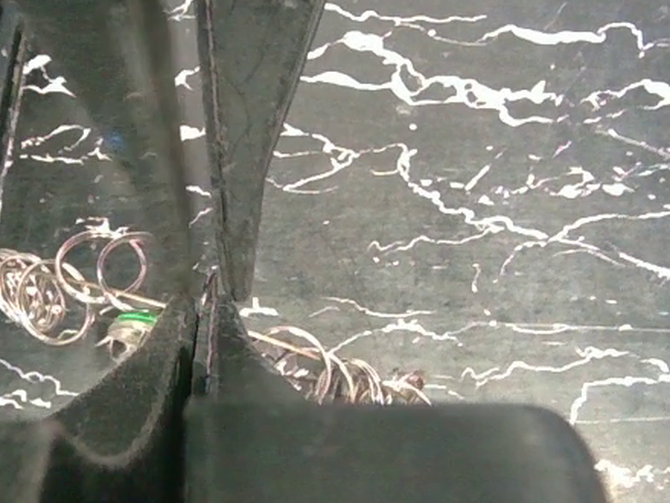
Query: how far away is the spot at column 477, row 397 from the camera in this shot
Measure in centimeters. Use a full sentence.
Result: Looking through the camera, the spot at column 477, row 397 is about 30.1 cm away.
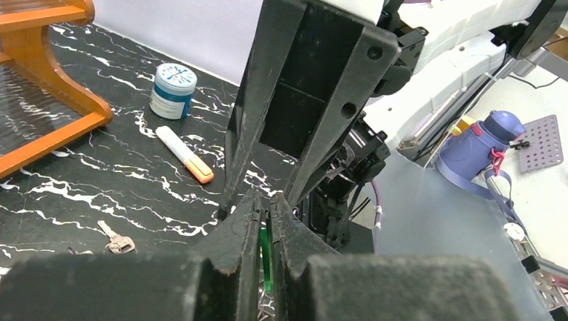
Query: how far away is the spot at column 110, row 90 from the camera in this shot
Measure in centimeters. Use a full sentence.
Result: Looking through the camera, the spot at column 110, row 90 is about 51.6 cm away.
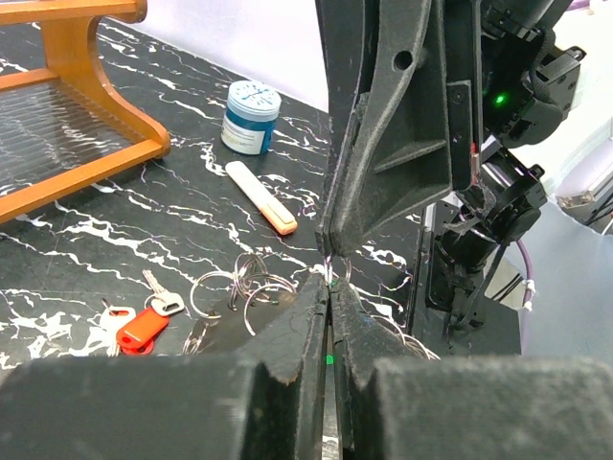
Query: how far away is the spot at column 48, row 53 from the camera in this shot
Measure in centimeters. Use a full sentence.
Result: Looking through the camera, the spot at column 48, row 53 is about 49.5 cm away.
